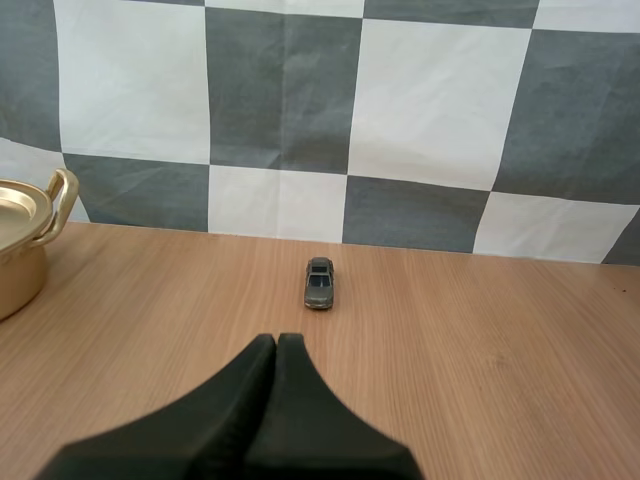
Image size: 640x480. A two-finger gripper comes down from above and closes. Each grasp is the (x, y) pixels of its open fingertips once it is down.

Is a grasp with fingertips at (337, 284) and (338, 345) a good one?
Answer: No

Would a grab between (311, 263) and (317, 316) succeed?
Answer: Yes

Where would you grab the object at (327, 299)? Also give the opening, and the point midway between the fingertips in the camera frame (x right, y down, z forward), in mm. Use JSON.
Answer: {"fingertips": [[294, 285], [342, 289]], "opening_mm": 46, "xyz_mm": [-4, 42, 371]}

